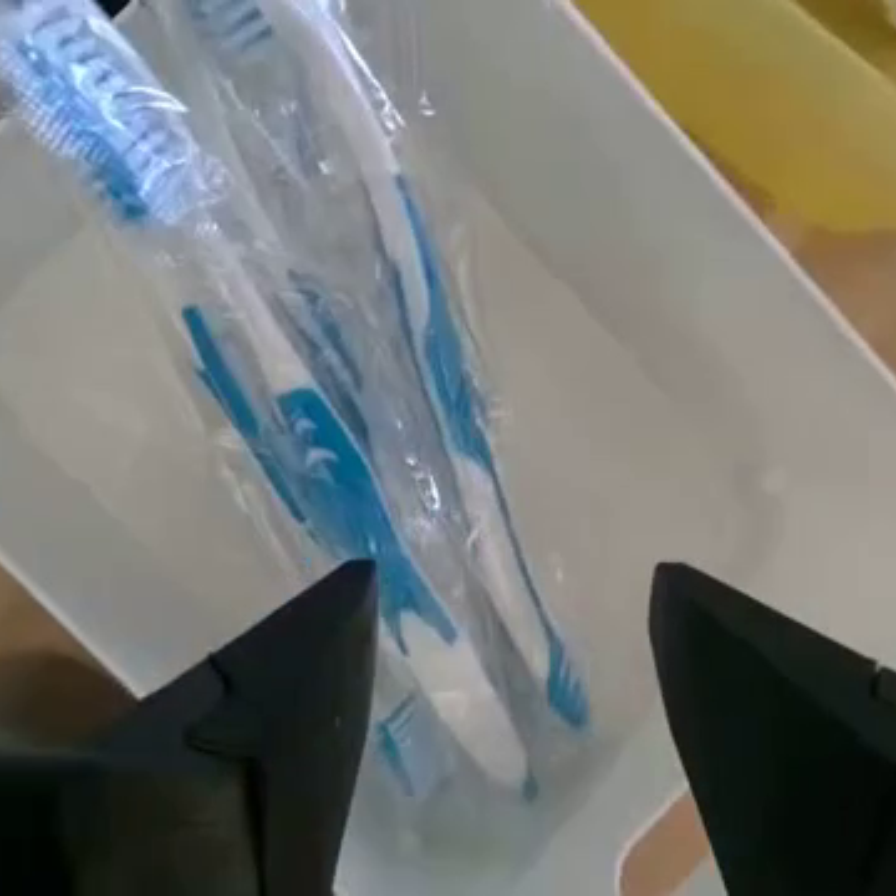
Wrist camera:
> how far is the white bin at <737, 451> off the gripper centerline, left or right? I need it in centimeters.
6.9 right
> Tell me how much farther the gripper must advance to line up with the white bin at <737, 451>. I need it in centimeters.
10.5
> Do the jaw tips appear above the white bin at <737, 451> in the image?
no
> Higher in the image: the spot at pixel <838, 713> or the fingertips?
the fingertips
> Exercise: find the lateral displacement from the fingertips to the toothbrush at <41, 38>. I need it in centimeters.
6.6 left
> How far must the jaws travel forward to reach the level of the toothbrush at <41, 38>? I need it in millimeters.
28
